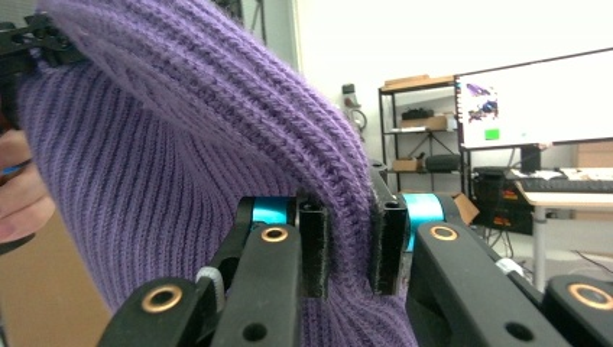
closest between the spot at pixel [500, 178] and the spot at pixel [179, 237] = The spot at pixel [179, 237].
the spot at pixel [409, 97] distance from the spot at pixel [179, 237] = 324 cm.
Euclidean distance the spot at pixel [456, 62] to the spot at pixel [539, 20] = 63 cm.
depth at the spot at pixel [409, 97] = 310 cm.
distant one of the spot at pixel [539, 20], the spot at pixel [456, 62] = The spot at pixel [456, 62].
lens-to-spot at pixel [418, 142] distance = 315 cm.
